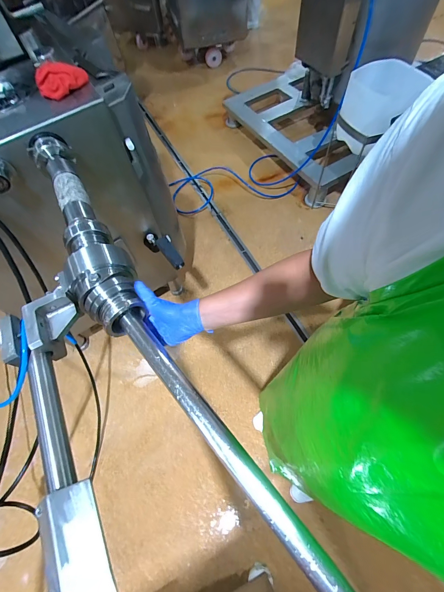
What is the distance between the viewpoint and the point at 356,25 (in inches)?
58.98

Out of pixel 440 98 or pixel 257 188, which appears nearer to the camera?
pixel 440 98

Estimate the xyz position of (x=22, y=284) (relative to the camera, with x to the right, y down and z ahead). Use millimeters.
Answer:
(-627, -35, 906)

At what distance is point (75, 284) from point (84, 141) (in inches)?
19.86

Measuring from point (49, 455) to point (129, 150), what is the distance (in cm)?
85.4

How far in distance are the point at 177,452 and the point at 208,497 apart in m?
0.227

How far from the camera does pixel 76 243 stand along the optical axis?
0.605m

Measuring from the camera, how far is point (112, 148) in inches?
34.35

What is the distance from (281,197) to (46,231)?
5.126ft

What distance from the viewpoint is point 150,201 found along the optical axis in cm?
116.1

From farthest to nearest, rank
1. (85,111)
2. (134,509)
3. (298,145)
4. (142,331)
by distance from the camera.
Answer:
(298,145) → (134,509) → (85,111) → (142,331)

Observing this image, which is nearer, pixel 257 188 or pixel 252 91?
pixel 257 188

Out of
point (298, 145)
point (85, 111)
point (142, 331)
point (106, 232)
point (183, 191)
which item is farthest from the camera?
point (183, 191)

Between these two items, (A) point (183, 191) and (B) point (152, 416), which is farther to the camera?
(A) point (183, 191)

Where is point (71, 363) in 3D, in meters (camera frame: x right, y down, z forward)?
(-0.779, 0.350, 1.491)

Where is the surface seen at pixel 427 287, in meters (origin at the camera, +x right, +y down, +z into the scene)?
(0.122, -0.005, 0.171)

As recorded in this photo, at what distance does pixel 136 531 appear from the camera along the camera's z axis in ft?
3.957

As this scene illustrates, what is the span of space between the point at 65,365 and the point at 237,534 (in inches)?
43.42

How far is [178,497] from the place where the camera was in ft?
4.132

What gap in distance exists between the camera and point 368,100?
3.993 feet

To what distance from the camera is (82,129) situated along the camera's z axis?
0.788 m

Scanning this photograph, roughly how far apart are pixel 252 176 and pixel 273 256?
2.304 ft

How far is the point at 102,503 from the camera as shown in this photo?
4.054 ft
